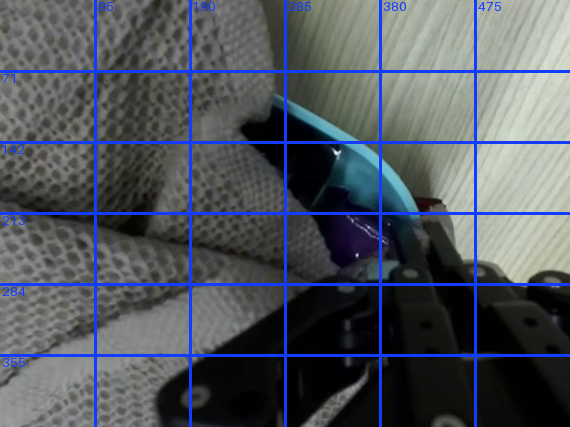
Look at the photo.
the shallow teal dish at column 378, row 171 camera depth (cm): 16.6
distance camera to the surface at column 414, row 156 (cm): 19.0
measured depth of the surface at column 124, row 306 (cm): 15.8
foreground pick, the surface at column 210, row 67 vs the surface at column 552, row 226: surface at column 210, row 67
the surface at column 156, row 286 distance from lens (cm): 15.7
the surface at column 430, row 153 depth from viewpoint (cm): 18.9
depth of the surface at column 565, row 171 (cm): 18.8
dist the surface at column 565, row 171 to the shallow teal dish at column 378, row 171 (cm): 9.1
